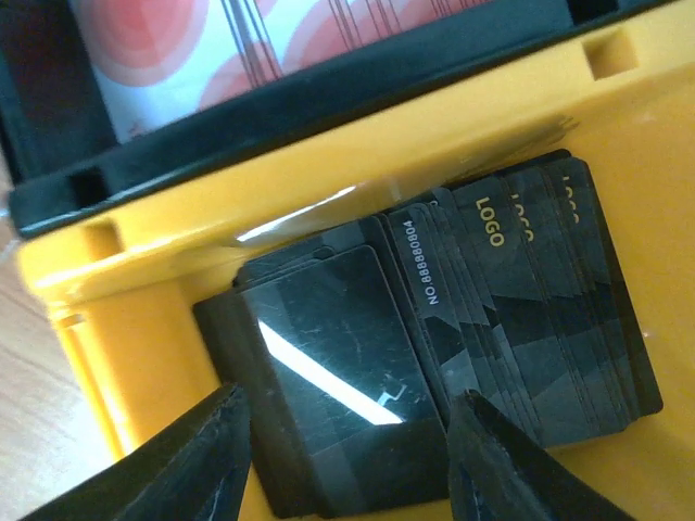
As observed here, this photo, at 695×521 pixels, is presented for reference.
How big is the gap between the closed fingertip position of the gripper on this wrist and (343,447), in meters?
0.06

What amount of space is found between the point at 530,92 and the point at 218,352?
12.5 centimetres

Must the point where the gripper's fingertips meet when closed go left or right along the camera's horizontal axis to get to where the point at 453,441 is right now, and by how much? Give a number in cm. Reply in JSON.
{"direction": "right", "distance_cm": 2.1}

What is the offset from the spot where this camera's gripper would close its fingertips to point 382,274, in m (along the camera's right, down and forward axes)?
(0.010, -0.028, 0.037)

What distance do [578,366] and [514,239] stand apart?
0.04 m

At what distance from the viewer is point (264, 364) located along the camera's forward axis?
14.3 cm

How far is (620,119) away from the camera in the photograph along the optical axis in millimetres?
126

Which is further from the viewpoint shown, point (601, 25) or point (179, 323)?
point (179, 323)

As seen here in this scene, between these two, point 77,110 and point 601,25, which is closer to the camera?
point 601,25

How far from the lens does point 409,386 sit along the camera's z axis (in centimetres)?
13.6

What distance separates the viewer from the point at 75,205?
7.6 cm

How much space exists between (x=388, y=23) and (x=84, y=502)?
146mm

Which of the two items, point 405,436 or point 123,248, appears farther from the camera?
point 405,436

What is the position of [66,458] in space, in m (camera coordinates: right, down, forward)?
(-0.111, 0.080, 0.167)

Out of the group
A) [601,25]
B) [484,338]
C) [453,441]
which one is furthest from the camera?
[484,338]

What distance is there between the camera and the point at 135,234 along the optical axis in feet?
0.24

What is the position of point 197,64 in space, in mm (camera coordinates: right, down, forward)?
(-50, -65, 141)

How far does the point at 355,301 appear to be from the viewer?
5.33 inches

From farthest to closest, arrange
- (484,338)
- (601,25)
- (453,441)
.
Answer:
(484,338) > (453,441) > (601,25)

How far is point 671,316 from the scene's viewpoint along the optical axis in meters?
0.13

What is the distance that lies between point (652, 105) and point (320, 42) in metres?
0.10

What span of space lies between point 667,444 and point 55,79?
0.22m

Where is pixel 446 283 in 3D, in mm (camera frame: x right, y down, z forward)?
(30, 8, 130)

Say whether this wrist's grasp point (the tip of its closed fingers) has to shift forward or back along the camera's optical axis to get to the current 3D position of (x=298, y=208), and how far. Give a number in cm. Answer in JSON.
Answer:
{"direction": "back", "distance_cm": 2.3}

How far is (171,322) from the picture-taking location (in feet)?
0.45

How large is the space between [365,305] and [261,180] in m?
0.07

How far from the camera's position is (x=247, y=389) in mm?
146
